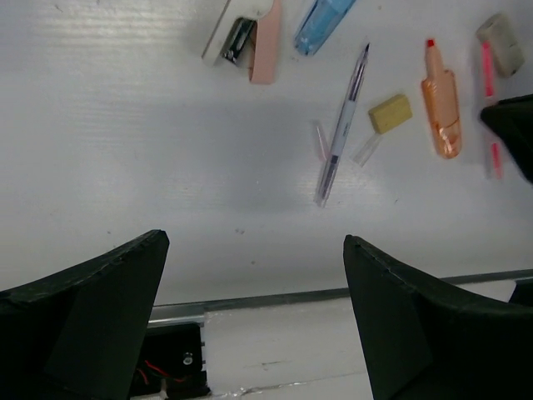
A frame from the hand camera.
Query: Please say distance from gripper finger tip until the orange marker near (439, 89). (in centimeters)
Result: 23.7
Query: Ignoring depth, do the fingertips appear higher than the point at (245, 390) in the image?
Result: yes
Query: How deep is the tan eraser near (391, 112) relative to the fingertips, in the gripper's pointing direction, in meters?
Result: 0.159
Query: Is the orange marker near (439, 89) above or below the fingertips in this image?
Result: above
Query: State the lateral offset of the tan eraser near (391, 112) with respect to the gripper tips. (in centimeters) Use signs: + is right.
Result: 11.4
